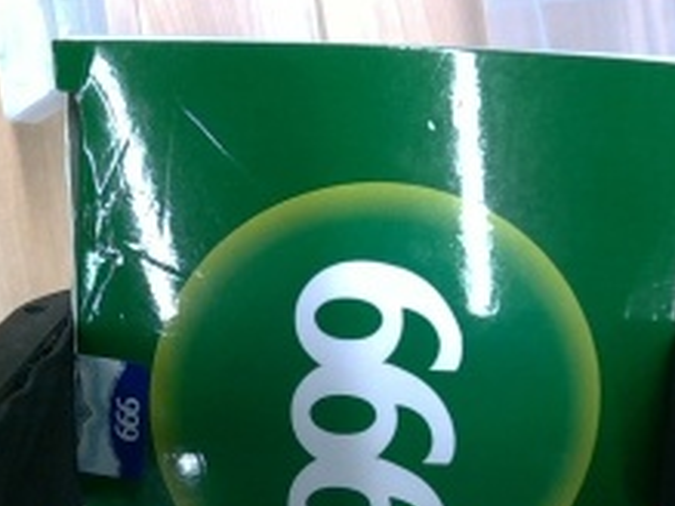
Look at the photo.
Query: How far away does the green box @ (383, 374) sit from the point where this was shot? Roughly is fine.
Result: 8 centimeters
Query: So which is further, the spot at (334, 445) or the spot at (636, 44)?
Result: the spot at (636, 44)
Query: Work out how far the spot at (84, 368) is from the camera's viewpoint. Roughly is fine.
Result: 8 centimeters
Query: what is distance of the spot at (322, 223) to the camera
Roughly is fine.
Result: 8 centimeters
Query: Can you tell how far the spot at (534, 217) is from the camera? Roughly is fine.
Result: 8 centimeters
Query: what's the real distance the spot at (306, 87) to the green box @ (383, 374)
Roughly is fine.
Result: 4 centimeters
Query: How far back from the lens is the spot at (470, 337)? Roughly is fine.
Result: 8 centimeters
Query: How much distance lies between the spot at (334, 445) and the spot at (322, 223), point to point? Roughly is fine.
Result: 3 centimeters
